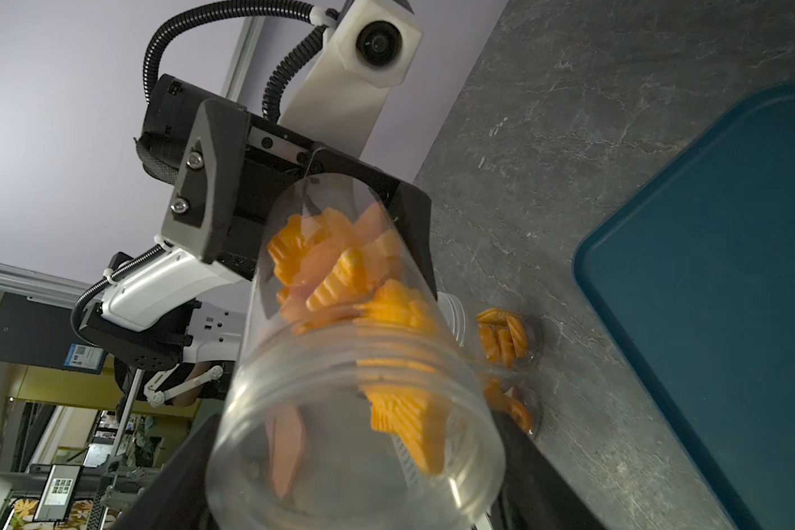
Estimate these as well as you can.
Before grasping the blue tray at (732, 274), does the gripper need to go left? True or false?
false
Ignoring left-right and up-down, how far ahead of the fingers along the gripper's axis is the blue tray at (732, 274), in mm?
roughly 182 millimetres
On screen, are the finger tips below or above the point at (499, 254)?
below
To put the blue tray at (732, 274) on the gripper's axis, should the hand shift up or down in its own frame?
down
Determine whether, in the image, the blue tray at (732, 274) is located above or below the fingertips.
above
